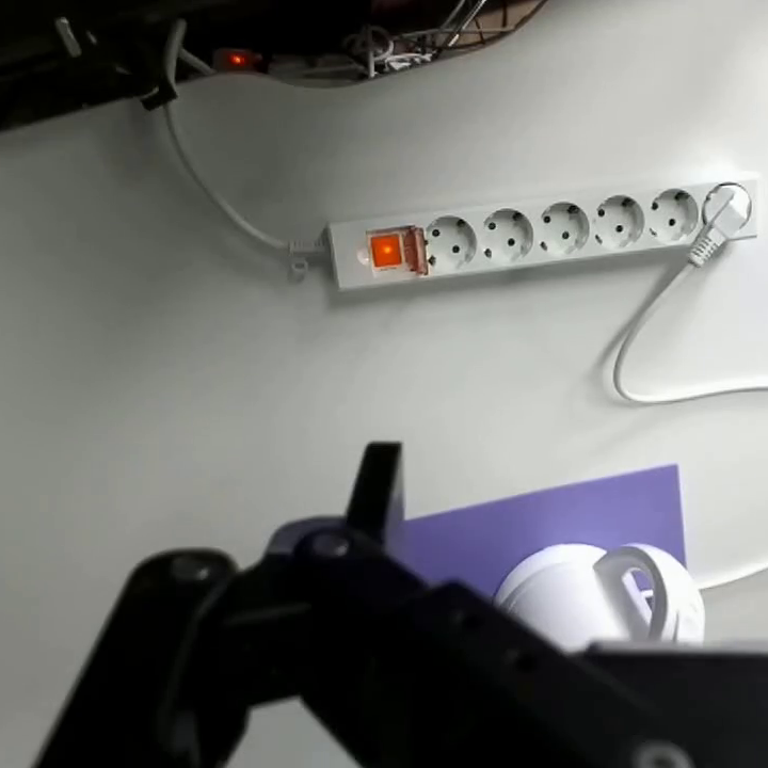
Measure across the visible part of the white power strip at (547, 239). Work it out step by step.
Physical span: about 4.9 cm
Opposite edges: (542, 198), (550, 264)
Span in the image = sqrt((550 - 542)^2 + (264 - 198)^2) = 66 px
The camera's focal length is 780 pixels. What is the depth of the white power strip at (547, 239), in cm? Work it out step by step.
Distance from the camera = focal length * physical span / span in the image = 780 * 4.9 / 66 = 57.9 cm
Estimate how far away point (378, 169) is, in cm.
57.5
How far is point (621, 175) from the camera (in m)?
0.60
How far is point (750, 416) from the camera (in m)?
0.68
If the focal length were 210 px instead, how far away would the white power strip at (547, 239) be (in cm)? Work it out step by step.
Distance from the camera = focal length * physical span / span in the image = 210 * 4.9 / 66 = 15.6 cm
